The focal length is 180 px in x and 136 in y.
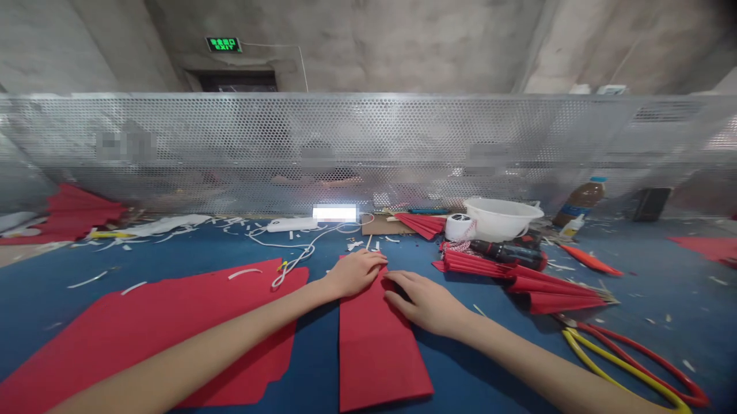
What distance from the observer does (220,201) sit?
0.823m

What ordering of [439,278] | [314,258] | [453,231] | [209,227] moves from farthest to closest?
[209,227] → [453,231] → [314,258] → [439,278]

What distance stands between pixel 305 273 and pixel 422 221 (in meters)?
0.373

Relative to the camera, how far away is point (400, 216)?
1.984 ft

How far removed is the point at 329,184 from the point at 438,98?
1692mm

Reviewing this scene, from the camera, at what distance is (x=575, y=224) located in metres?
0.535

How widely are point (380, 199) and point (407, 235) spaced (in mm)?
352

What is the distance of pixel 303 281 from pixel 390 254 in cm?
21.4

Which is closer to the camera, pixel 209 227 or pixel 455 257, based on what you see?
pixel 455 257

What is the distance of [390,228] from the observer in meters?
0.578

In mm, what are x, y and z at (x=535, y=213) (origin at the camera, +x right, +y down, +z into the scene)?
(416, 25, 459)

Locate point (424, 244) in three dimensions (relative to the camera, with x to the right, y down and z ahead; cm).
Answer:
(14.5, 14.1, 50.2)

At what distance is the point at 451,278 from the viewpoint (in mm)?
380

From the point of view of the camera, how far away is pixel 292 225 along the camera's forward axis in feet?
1.976

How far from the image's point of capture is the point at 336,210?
0.630 meters

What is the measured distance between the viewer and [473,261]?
0.402 metres

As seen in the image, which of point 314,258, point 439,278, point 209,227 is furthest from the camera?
point 209,227

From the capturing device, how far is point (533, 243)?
1.502 feet

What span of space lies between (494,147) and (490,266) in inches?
60.40

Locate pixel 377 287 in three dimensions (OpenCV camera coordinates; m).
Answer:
(0.011, 0.212, 0.357)

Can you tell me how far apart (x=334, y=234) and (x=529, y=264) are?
48.1cm

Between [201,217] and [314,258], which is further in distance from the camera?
[201,217]

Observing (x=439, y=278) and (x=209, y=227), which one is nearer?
(x=439, y=278)
